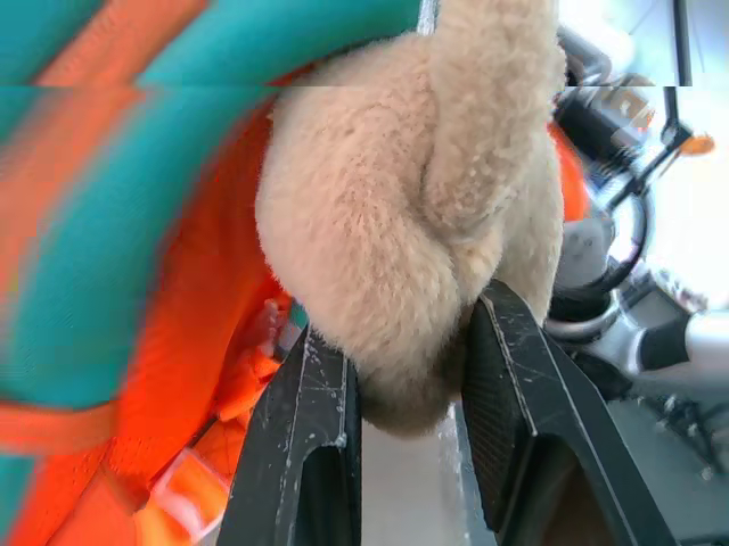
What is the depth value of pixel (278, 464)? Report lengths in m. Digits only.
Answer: 0.058
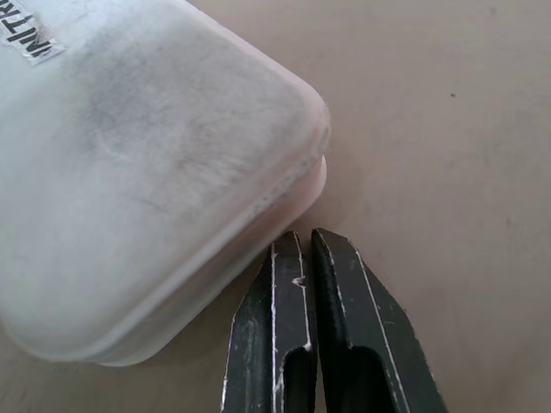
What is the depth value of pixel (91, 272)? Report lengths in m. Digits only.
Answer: 0.070
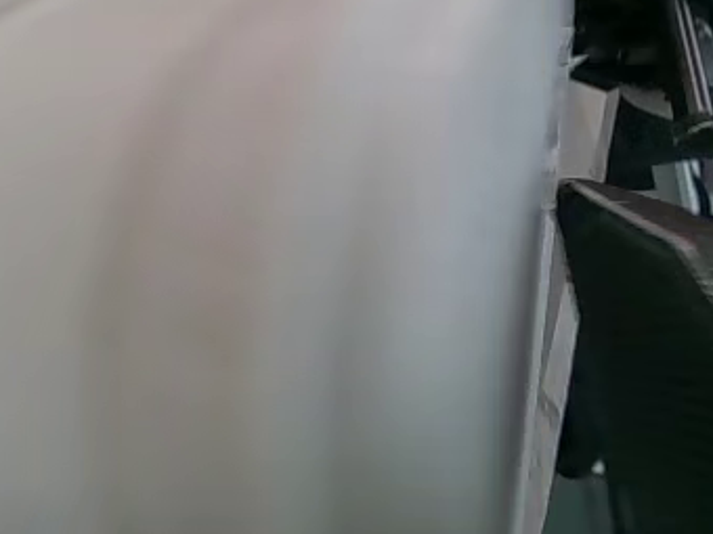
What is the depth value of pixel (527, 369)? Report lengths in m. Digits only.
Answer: 0.099
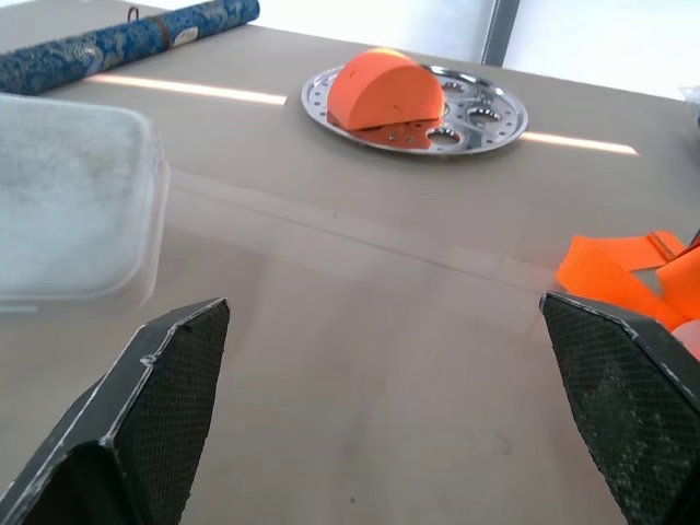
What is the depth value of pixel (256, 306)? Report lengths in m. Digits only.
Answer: 0.211
